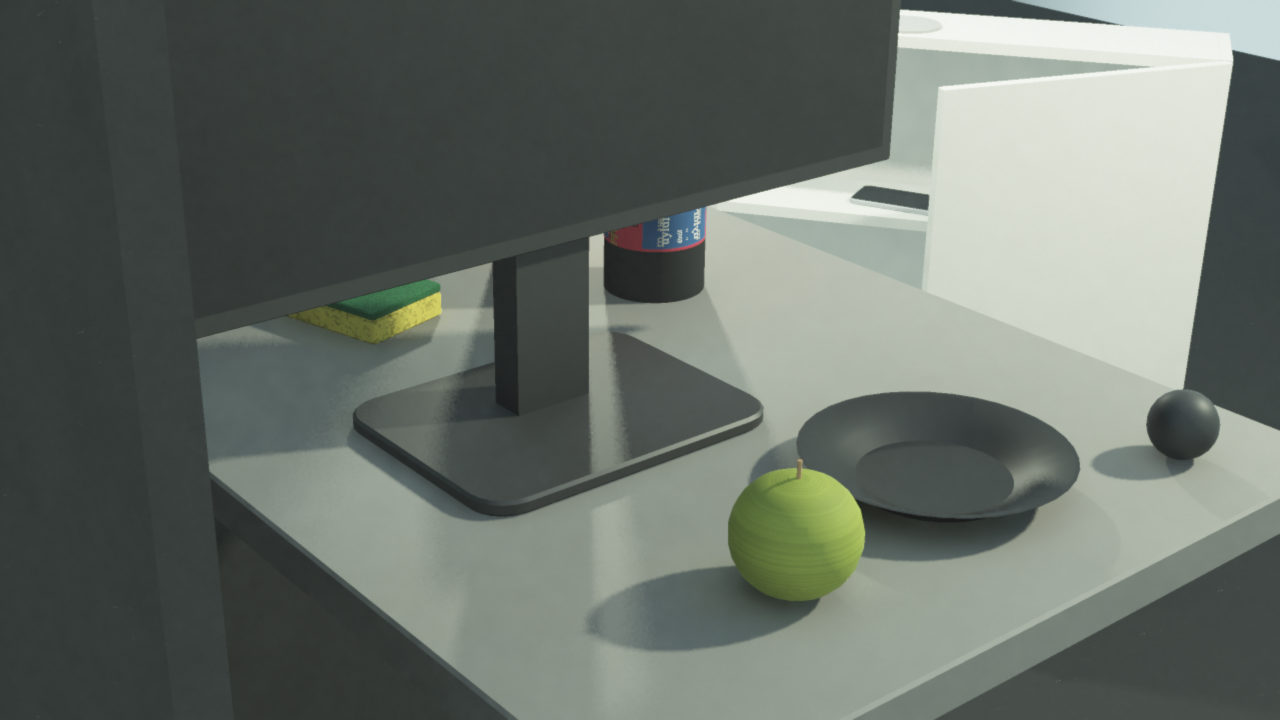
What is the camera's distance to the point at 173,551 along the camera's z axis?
53.5 centimetres

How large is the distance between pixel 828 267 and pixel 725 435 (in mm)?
319

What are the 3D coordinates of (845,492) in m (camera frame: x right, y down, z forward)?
(0.105, 0.068, 0.894)

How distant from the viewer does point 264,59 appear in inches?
34.64

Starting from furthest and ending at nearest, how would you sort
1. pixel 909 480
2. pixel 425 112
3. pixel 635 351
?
pixel 635 351, pixel 909 480, pixel 425 112

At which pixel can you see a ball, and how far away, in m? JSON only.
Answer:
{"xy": [1183, 424], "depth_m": 1.035}

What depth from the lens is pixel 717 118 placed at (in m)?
1.093

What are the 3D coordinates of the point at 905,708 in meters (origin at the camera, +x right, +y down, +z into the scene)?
(0.128, 0.168, 0.840)

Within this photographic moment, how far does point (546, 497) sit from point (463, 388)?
151 millimetres

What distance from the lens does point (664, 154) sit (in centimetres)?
107.4

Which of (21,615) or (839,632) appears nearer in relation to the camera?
(21,615)

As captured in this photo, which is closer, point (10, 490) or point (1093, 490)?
point (10, 490)

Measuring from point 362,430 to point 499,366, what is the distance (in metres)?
0.093

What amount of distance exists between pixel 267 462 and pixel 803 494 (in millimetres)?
345

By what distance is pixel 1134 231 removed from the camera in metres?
2.384

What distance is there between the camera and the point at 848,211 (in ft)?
8.473

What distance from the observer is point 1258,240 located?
413.2 centimetres

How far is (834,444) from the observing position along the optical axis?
3.433ft
